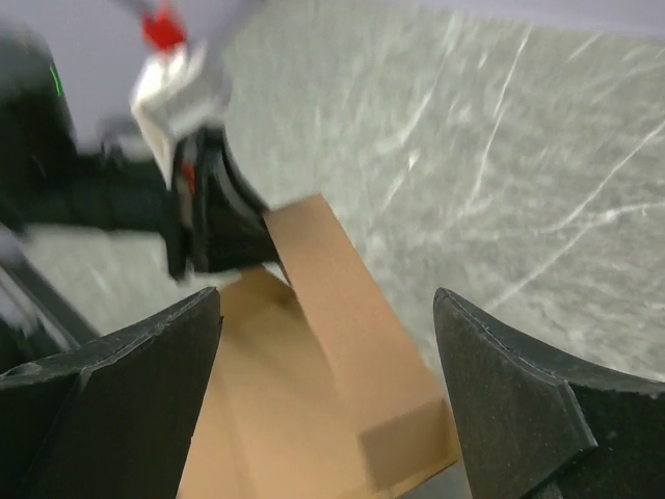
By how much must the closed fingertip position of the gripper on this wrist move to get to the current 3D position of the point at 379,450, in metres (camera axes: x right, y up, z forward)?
(0.024, -0.081, 0.050)

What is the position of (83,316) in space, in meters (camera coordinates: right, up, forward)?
(-0.362, -0.097, 0.570)

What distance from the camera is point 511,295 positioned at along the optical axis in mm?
418

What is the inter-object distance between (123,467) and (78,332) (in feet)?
1.872

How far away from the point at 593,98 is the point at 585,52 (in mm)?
83

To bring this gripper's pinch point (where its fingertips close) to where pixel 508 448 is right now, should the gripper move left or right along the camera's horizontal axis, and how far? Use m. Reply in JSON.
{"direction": "right", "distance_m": 0.039}

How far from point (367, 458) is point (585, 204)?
1.248 ft

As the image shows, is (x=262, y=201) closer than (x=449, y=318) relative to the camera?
No

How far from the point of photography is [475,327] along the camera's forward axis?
102 mm

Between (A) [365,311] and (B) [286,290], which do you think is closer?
(A) [365,311]

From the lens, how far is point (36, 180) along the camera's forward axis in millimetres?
233

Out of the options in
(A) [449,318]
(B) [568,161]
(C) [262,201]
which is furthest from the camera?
(B) [568,161]

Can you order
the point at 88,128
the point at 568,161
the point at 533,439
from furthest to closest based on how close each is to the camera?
the point at 88,128 > the point at 568,161 > the point at 533,439

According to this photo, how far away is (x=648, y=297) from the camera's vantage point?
0.381 meters

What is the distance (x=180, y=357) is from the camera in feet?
0.363

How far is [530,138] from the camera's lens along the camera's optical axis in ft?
1.638

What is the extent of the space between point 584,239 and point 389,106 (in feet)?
1.040

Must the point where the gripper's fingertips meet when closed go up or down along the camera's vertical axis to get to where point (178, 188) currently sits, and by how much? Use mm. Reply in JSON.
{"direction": "up", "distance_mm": 55}

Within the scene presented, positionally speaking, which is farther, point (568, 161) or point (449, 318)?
point (568, 161)

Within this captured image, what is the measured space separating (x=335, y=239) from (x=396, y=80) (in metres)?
0.422

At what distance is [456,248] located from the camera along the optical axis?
18.06 inches

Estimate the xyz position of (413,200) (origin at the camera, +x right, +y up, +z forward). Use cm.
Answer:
(8.9, 5.8, 50.6)

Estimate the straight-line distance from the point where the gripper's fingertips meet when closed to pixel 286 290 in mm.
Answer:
230

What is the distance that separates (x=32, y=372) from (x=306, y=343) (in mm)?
285

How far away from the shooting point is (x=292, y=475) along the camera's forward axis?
0.957ft

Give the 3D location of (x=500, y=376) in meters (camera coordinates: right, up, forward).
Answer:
(0.033, -0.027, 0.085)

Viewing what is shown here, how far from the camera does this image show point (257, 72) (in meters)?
0.723
